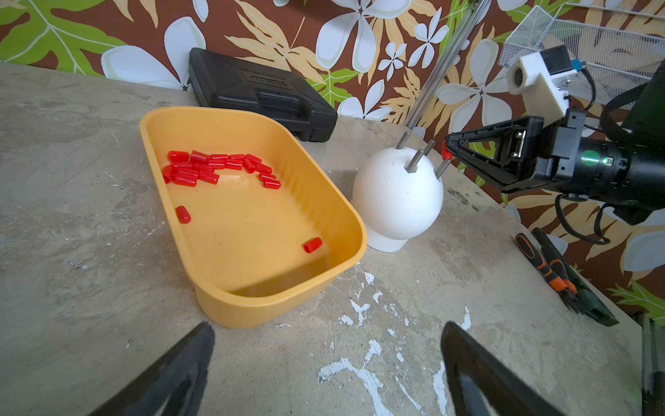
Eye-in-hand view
Which ways, and how much each, should the gripper shift so its fingertips land on the protruding screw located at (412,165)? Reply in plain English.
It's 9.5 cm right, 0.3 cm up and 19.8 cm forward.

Tell me whether the jaws would still fall short of the yellow tray located at (253,272) once pushed 30 cm along their axis.
no

What's the horizontal offset of the yellow tray located at (253,272) from the tool tip in this view? Reply in plain English.
For the yellow tray located at (253,272): 7.6 cm left.

